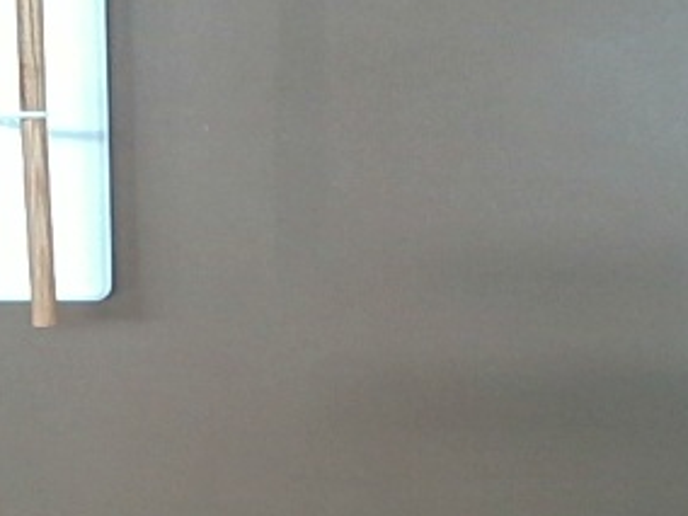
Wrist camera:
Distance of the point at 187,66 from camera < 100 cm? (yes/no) yes
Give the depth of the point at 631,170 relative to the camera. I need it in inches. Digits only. 25.3
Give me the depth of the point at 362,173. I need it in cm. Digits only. 62.7
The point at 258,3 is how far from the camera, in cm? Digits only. 60.7
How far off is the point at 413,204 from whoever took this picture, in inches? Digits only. 24.9
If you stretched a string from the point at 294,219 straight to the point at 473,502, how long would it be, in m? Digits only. 0.232
